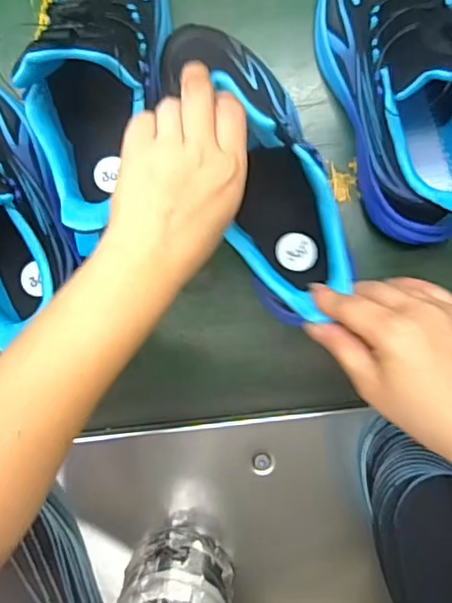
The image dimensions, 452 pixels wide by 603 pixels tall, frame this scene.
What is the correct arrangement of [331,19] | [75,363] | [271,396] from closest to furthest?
[75,363]
[331,19]
[271,396]

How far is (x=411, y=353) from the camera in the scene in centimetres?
28.6

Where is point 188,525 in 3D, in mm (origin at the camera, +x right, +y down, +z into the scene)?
(-29, 173, 462)

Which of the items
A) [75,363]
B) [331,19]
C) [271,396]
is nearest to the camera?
[75,363]

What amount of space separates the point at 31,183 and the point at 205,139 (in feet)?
0.561

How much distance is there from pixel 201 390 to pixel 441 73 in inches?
11.33

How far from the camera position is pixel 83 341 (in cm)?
28.3

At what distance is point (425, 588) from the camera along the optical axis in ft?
1.069

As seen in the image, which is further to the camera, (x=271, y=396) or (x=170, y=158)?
(x=271, y=396)

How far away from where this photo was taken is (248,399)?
1.551ft

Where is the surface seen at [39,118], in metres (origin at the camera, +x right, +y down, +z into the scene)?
(-0.122, -0.120, 0.367)

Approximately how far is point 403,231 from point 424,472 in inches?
6.84

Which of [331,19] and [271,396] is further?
[271,396]

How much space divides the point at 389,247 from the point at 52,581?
0.354 meters

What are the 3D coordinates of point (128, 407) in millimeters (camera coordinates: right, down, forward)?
(-76, 81, 454)

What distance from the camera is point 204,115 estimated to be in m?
0.301

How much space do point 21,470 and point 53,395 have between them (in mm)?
34

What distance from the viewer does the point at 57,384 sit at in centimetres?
27.3

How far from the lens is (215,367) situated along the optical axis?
0.469 metres

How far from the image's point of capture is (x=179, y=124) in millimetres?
299

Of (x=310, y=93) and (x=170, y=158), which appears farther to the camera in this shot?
(x=310, y=93)

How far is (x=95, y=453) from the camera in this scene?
0.710 metres

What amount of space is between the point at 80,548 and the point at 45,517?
44 mm
